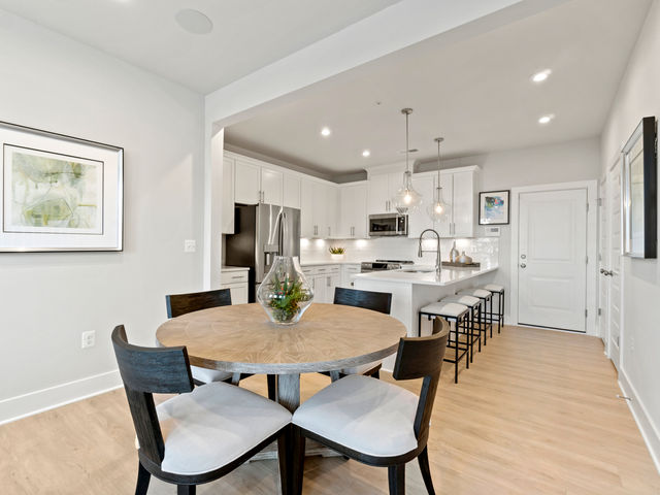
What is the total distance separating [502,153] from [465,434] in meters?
4.31

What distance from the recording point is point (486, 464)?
68.7 inches

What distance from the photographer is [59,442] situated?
1.85m

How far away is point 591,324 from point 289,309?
182 inches

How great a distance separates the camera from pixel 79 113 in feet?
7.78

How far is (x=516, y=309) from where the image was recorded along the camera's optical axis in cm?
494

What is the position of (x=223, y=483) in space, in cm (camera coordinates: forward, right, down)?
(156, -51, 111)

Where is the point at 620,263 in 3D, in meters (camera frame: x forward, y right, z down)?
(2.88, 2.44, 0.14)

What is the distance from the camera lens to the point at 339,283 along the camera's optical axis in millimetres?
6018

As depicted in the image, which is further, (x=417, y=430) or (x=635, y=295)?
(x=635, y=295)

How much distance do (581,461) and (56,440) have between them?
2885 mm

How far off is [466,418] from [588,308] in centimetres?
336

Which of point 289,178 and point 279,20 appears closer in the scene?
point 279,20

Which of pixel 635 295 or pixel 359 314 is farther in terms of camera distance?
pixel 635 295

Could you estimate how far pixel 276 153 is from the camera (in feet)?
17.0

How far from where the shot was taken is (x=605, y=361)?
11.1 feet

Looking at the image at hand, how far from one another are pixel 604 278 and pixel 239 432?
173 inches

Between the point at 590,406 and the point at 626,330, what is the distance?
2.32ft

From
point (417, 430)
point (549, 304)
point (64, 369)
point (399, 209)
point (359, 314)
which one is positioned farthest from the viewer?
point (549, 304)

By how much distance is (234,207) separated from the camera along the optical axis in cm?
442

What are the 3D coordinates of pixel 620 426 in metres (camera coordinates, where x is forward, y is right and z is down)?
(2.16, 1.83, 1.13)

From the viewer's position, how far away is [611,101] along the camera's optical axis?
3.34 m

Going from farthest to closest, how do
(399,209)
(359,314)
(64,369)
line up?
(399,209) > (64,369) > (359,314)
